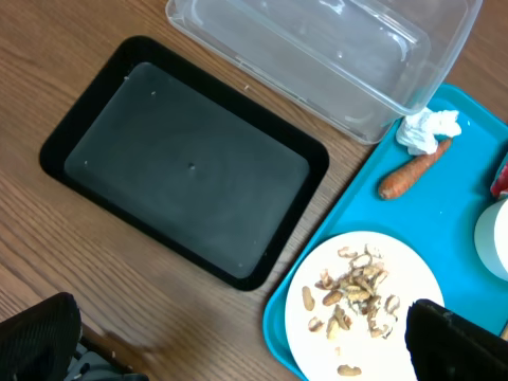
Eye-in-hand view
(1) If you counted objects on each side of the photo's vertical midline, which side's count, right or left, would leave out the plate at pixel 378,355?
A: left
B: right
Solution: A
(2) If x were measured rightward from the left edge, which of the plate at pixel 378,355 and the image centre would have the higher x, the centre or the object?
A: the centre
B: the object
Solution: B
(3) Is it true that the part of the black tray at pixel 164,146 is anywhere but the left half of the image?
A: no
B: yes
Solution: A
(4) Would lifting the black tray at pixel 164,146 straight up in the picture leave it on the right side of the image?
A: yes
B: no
Solution: B
